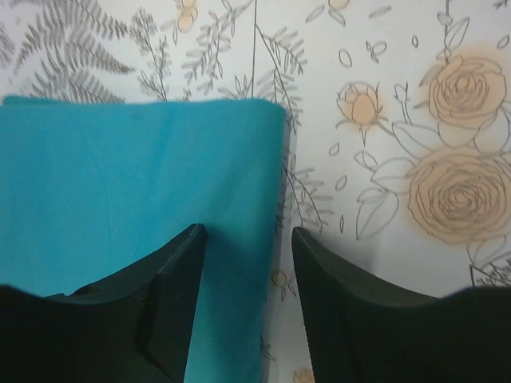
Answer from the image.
Only counting the approach direction, the teal cloth seen at <104, 181> is forward of the fingertip plane by 1.3 inches.
From the hand's current position, the teal cloth seen at <104, 181> is to the left.
